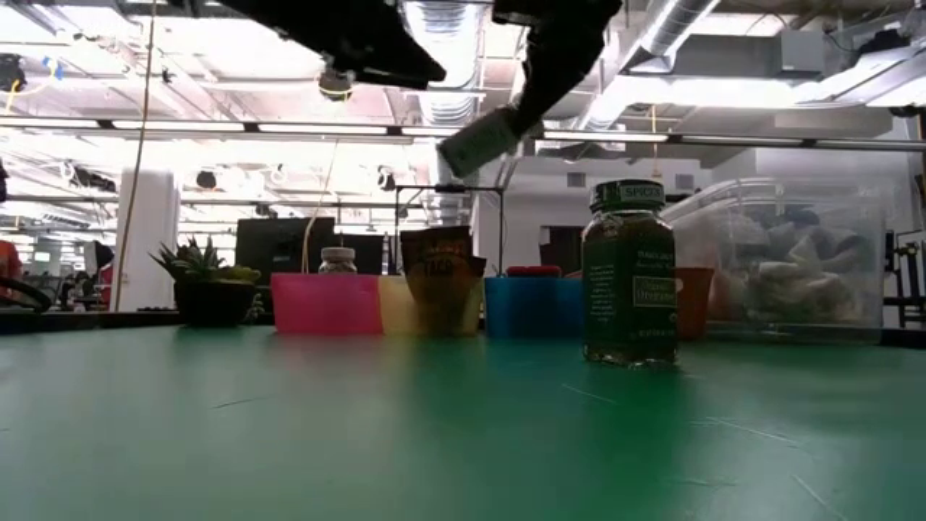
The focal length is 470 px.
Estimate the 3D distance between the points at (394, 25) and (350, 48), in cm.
6.1
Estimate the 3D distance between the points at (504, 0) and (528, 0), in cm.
2.8
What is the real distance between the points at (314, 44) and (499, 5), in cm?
17.3
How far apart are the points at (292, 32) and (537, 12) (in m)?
0.22
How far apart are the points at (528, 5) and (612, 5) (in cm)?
7.7
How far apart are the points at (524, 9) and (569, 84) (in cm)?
8.3
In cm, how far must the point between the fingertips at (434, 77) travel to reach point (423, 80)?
3.0
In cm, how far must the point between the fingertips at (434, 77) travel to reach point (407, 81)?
3.7
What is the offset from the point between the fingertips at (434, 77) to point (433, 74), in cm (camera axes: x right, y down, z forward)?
0.1, 1.1, -3.6
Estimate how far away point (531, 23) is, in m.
0.47
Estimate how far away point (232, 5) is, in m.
0.39
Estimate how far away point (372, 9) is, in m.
0.35
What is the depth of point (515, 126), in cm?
46.0
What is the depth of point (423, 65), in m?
0.42
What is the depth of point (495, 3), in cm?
44.1
